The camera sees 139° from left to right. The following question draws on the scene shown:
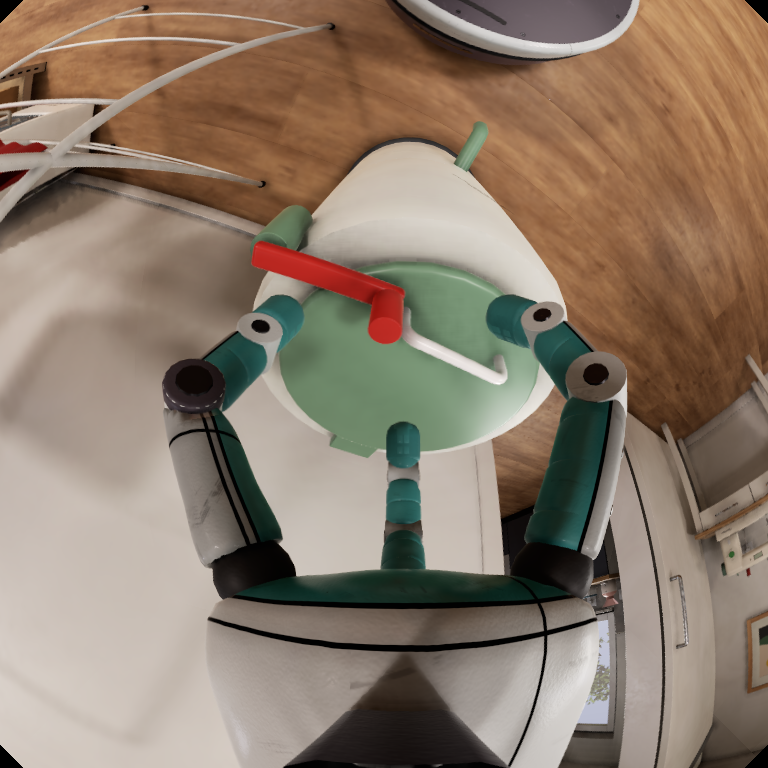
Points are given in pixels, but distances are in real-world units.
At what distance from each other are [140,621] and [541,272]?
1.930 ft

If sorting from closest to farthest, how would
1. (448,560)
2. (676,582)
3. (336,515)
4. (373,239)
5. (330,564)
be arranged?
1. (373,239)
2. (330,564)
3. (336,515)
4. (448,560)
5. (676,582)

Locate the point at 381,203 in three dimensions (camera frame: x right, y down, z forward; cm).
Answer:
(-0.2, -13.9, 21.7)

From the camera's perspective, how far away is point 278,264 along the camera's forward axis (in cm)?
20.4

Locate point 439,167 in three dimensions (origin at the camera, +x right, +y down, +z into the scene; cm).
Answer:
(7.4, -28.7, 34.9)

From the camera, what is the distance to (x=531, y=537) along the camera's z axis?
0.05m

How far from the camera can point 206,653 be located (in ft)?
0.10

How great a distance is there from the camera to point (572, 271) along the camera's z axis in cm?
84.8

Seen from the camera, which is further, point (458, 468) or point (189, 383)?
point (458, 468)

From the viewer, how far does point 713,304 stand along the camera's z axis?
0.79 m

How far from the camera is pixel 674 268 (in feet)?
2.43

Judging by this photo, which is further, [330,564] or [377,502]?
[377,502]

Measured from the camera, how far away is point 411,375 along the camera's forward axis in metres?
0.31

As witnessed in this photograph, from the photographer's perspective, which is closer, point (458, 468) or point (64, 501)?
point (64, 501)

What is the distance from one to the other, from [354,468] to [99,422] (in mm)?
438

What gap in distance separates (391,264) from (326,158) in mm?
687

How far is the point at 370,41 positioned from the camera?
42.5 cm

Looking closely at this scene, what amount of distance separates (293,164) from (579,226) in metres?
0.83

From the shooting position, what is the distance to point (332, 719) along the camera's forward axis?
1.9 centimetres

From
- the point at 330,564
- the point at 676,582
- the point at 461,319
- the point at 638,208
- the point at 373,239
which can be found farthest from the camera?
the point at 676,582

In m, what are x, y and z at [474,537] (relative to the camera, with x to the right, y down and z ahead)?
(0.177, 0.300, 0.554)

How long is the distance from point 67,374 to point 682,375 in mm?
2192

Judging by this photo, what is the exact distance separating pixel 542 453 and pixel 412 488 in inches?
72.62
